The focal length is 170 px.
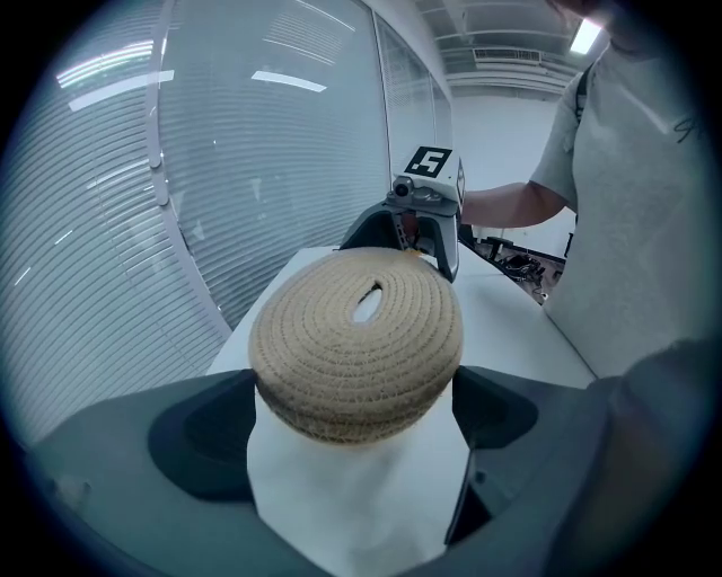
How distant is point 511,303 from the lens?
0.269m

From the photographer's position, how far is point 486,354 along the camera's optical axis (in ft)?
0.629

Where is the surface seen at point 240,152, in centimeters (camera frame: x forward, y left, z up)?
(34.2, 34.7, 37.8)

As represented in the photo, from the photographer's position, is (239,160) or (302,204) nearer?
(239,160)

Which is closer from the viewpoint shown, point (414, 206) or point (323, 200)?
point (414, 206)

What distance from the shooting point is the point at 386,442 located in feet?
0.417

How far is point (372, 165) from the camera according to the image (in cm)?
78.8

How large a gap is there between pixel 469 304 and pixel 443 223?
173 mm

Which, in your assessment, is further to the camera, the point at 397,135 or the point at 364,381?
the point at 397,135

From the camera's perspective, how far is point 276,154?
0.427 metres

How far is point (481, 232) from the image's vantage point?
8.576 ft

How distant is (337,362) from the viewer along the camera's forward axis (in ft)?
0.312

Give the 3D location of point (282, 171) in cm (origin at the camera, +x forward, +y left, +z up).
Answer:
(46.4, 26.5, 37.5)

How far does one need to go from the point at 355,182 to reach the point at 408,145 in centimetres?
70.5

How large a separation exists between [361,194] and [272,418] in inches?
35.33

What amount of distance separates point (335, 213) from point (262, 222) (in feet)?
1.073

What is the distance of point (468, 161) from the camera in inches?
82.79

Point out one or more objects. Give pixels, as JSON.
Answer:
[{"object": "lid", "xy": [354, 345]}]
